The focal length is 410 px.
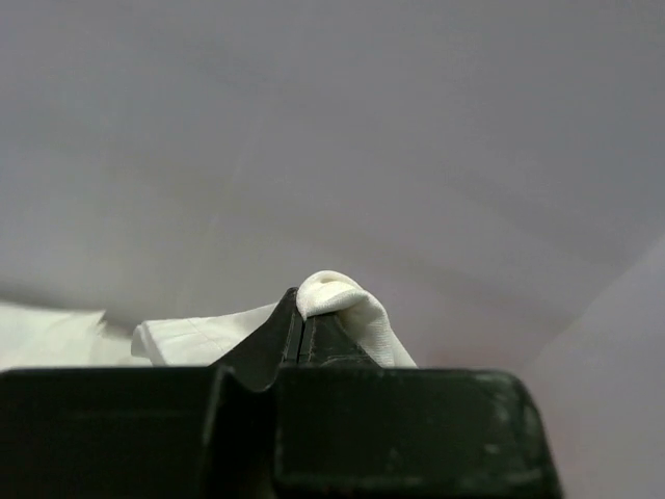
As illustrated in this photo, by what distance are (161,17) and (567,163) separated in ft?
2.208

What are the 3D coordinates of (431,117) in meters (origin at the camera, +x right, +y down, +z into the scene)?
(0.166, -0.210, 0.630)

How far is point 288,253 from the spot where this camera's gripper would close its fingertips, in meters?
0.597

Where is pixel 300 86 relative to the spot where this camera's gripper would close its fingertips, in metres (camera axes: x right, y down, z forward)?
(-0.029, -0.255, 0.432)

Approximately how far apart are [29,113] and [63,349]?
1.183 ft

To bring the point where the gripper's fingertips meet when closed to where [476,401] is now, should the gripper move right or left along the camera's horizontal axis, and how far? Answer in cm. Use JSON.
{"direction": "right", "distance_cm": 1.7}

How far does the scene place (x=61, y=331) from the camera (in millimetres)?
675

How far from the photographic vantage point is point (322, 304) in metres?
0.125

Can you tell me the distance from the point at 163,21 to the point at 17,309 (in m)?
0.524

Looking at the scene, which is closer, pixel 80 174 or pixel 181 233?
pixel 80 174

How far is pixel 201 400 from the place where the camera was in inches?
1.42

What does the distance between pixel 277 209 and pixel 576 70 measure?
512 millimetres

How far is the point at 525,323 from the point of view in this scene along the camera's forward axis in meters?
0.922

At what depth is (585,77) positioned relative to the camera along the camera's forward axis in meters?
0.623

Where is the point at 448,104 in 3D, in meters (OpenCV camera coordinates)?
(0.189, -0.228, 0.622)

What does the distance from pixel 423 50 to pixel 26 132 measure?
1.893ft

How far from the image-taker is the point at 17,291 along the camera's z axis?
72.5 centimetres

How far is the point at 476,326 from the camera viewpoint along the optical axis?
0.909 metres

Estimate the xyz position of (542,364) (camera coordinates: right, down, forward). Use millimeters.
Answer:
(521, 264, 965)

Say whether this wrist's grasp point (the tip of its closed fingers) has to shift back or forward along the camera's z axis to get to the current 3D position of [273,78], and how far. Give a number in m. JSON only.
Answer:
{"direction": "forward", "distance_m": 0.422}

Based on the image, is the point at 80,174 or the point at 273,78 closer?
the point at 273,78

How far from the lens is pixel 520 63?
1.976ft

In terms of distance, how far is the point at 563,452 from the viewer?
854 millimetres

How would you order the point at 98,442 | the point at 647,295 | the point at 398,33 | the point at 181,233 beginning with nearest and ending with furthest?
the point at 98,442 < the point at 398,33 < the point at 181,233 < the point at 647,295

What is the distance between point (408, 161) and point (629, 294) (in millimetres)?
579

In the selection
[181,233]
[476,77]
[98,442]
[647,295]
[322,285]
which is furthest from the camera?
[647,295]
